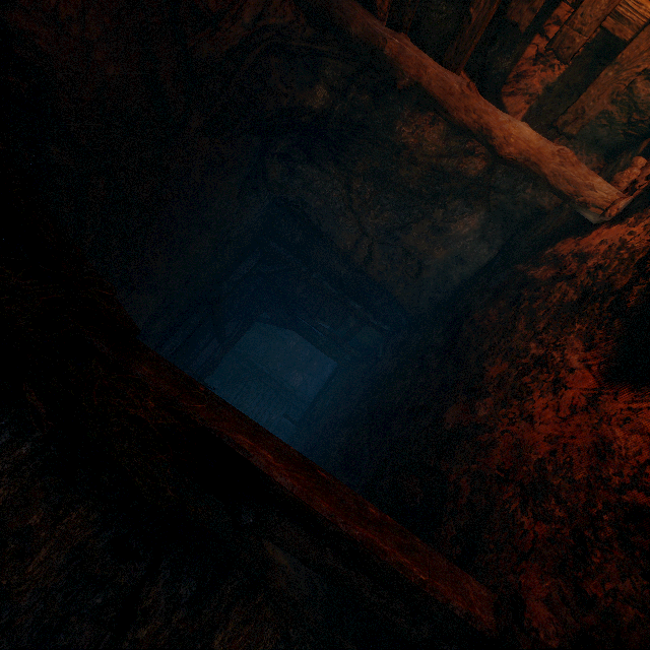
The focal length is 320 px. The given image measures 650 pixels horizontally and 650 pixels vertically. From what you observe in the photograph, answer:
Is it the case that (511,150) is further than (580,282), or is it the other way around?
(511,150)

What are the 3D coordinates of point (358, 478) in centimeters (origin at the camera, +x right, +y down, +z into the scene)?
(50, 232, 491)

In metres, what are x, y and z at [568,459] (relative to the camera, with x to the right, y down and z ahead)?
(1.54, 0.85, 2.05)

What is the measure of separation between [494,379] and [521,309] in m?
0.97

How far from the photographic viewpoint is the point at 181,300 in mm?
7066

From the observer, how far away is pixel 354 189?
6.08 m

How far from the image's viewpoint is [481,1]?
2947 mm

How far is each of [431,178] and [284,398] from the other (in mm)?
12274

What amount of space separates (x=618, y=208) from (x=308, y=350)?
14547 millimetres

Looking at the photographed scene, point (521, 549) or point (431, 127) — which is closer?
point (521, 549)

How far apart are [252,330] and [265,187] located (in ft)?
32.5

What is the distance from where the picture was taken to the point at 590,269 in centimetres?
316

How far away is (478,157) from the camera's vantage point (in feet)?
14.9

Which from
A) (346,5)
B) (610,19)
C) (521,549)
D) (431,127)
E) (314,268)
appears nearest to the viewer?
(521,549)

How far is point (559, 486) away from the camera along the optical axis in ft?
6.52

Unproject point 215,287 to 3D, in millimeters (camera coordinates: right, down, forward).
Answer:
(-2756, -936, 8203)

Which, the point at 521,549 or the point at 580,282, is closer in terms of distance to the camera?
the point at 521,549

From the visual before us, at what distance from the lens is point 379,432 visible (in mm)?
5320

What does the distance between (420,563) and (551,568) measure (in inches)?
26.3

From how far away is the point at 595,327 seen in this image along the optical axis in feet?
8.58

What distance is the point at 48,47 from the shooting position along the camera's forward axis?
2391mm

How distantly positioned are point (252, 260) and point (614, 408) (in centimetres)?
772

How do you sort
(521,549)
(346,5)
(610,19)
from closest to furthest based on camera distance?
(521,549) → (610,19) → (346,5)
